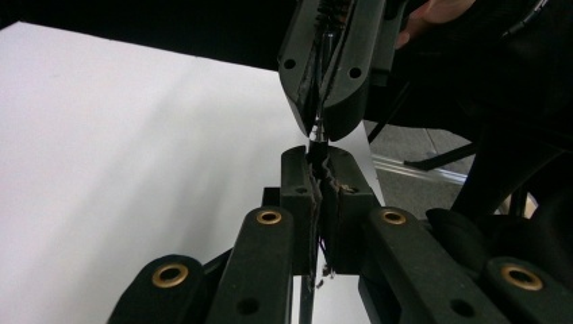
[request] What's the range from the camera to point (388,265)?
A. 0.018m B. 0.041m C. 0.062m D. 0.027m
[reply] C
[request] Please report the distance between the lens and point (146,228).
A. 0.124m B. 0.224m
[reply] B
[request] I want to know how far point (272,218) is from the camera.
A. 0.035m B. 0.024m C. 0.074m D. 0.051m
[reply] C
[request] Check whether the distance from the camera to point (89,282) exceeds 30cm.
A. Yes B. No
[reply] B
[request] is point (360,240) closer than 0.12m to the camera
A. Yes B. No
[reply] A
